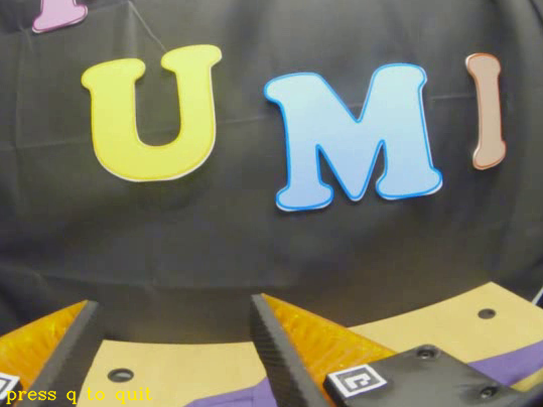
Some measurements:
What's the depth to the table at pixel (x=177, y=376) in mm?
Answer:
650mm
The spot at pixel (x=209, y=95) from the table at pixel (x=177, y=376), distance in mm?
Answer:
771mm
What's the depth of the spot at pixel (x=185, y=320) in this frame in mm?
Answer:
772mm
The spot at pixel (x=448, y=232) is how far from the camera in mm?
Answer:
822mm
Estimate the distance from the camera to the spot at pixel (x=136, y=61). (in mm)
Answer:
699mm
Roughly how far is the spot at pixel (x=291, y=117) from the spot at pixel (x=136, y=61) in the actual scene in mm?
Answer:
434mm
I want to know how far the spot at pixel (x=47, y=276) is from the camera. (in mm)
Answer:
758mm
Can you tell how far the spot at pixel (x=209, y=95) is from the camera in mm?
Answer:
706mm
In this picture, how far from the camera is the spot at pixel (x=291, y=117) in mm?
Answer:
693mm
